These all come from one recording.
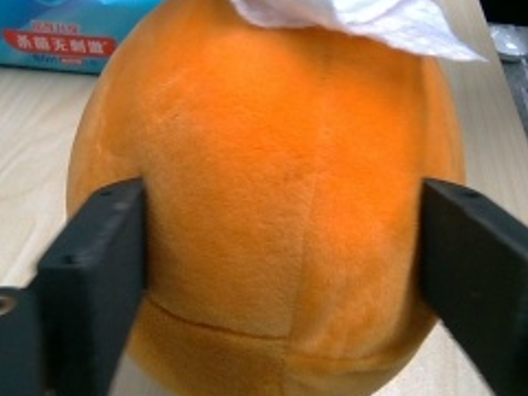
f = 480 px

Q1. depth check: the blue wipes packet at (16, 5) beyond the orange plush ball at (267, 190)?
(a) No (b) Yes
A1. b

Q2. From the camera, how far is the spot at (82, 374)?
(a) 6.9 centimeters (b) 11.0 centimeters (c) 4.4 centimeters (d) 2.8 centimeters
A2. a

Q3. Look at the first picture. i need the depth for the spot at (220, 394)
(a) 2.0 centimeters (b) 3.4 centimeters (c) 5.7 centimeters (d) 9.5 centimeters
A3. d

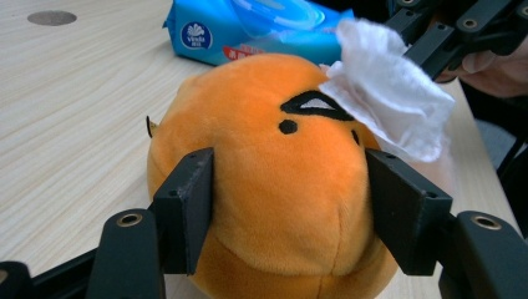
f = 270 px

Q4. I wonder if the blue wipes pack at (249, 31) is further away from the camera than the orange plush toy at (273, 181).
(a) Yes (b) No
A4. a

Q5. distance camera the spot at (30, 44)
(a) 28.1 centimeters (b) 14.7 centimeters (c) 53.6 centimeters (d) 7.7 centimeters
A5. a

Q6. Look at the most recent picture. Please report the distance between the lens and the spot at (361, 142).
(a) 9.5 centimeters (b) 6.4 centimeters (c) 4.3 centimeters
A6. a

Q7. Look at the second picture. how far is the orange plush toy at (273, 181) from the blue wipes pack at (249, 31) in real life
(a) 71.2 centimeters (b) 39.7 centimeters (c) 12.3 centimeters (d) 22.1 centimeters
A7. d

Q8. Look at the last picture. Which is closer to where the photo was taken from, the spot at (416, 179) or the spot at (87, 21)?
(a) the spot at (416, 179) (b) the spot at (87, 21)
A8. a

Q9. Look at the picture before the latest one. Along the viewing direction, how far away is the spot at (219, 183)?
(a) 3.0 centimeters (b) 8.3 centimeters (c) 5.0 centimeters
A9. b

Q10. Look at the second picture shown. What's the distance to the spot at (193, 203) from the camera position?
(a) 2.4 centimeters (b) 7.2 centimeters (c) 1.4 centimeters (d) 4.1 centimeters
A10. b

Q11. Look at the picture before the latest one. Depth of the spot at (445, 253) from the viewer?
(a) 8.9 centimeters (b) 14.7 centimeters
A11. a

